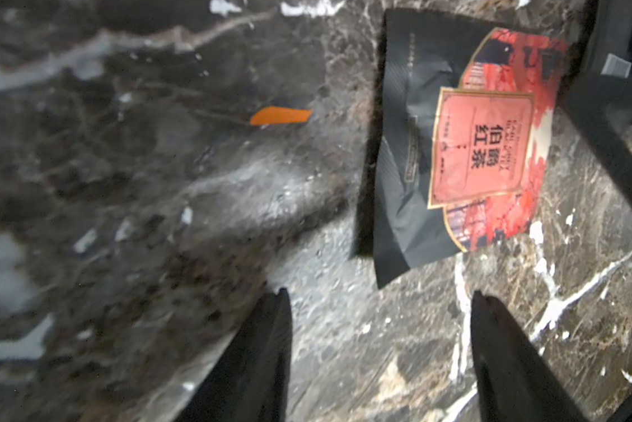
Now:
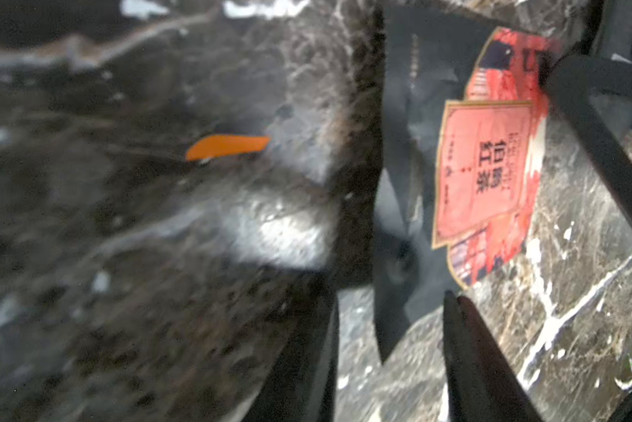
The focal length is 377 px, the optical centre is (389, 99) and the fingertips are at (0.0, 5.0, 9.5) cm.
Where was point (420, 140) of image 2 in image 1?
[418, 118]
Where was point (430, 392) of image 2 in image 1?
[441, 350]
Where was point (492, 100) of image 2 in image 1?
[488, 90]
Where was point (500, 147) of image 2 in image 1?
[496, 131]
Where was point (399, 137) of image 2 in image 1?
[398, 114]
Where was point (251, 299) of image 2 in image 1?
[295, 244]
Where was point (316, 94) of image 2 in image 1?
[348, 78]
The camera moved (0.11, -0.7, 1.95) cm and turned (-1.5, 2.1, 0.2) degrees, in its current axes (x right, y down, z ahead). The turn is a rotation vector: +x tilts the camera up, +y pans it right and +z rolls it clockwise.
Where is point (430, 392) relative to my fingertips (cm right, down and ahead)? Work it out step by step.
In image 1: (441, 350)
Lens distortion: small
With the camera's turn undone = (441, 350) rotated by (1.5, -2.1, -0.2) degrees = (427, 335)
Shift in y = 335 - 392 = -57 px
Pixels from centre = 335 - 99 = 236 px
Depth = (focal length * move down - pixels from centre * move ahead) / shift = (377 * (-0.7) - 236 * 1.95) / (-57) = (-263.9 - 460.2) / (-57) = -724.1 / (-57) = 12.7 cm
Right of the camera ~ 1.4 cm
Down from the camera ~ 9.3 cm
Offset = (right, down, depth) - fingertips = (1.4, 9.3, 12.7) - (0.0, 5.0, 9.5) = (1.4, 4.3, 3.2) cm
Is that point where the fingertips would close? no
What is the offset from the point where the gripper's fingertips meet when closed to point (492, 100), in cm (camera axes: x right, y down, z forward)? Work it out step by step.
In image 1: (488, 90)
Lens distortion: small
With the camera's turn undone = (488, 90) rotated by (1.5, -2.1, -0.2) degrees = (473, 80)
Shift in y = 80 - 100 = -20 px
Pixels from centre = 80 - 99 = -19 px
Depth = (focal length * move down - pixels from centre * move ahead) / shift = (377 * (-0.7) - (-19) * 1.95) / (-20) = (-263.9 - (-37.05)) / (-20) = -226.85 / (-20) = 11.3 cm
Right of the camera = (x - centre x) * depth / focal length = (492 - 389) * 11.3 / 377 = 3.1 cm
Down from the camera = (y - centre y) * depth / focal length = (100 - 99) * 11.3 / 377 = 0.0 cm
Offset = (right, down, depth) - fingertips = (3.1, 0.0, 11.3) - (0.0, 5.0, 9.5) = (3.1, -5.0, 1.8) cm
Is that point where the fingertips would close? no
